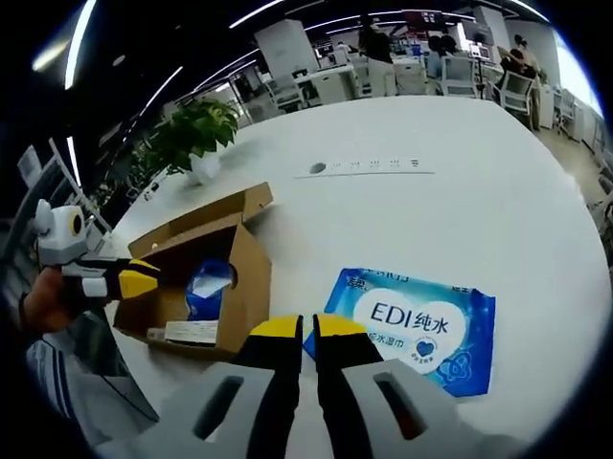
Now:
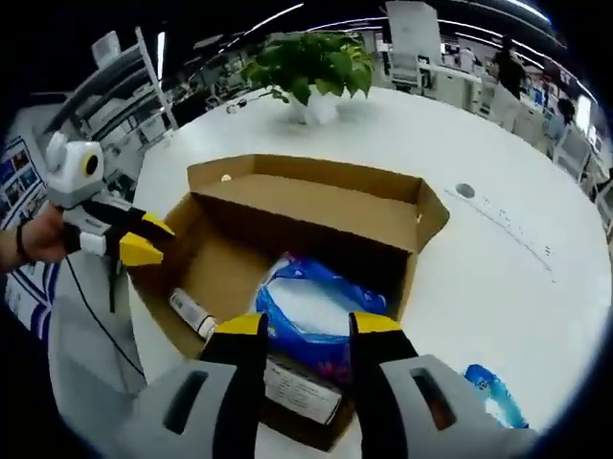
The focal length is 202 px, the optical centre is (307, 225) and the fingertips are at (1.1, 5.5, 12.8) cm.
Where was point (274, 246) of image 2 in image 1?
[189, 269]
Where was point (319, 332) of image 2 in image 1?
[213, 293]
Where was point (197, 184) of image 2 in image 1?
[138, 256]
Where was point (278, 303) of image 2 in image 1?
[194, 292]
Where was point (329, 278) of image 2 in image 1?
[212, 264]
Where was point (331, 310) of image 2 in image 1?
[217, 280]
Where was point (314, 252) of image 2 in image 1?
[207, 258]
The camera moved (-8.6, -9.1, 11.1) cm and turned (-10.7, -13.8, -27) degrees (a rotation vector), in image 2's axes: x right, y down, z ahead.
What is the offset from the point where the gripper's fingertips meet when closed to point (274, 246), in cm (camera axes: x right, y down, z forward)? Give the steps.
In image 1: (189, 269)
Lens distortion: large, but it has little effect on this depth
With the camera's turn undone = (189, 269) rotated by (10.7, 13.8, 27) degrees = (248, 188)
Parallax in y = 188 - 246 = -58 px
Pixels from centre = 188 - 225 = -37 px
Depth = (focal length · move down - pixels from centre · move ahead) / parallax = (202 · (-9.1) - (-37) · 11.1) / (-58) = (-1838.2 - (-410.7)) / (-58) = -1427.5 / (-58) = 24.6 cm
Right of the camera = (x - centre x) · depth / focal length = (274 - 307) · 24.6 / 202 = -4.0 cm
Down from the camera = (y - centre y) · depth / focal length = (246 - 225) · 24.6 / 202 = 2.6 cm
Offset = (right, down, depth) - fingertips = (-4.0, 2.6, 24.6) - (1.1, 5.5, 12.8) = (-5.1, -2.9, 11.8) cm
Between the fingers? no
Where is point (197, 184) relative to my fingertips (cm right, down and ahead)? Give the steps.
In image 1: (138, 256)
Lens distortion: too large to triangulate
Estimated depth ≈ 26.5 cm
Right of the camera ≈ -16.4 cm
Down from the camera ≈ -6.2 cm
Offset = (right, down, depth) - fingertips = (-16.4, -6.2, 26.5) - (1.1, 5.5, 12.8) = (-17.5, -11.7, 13.7) cm
Between the fingers? no
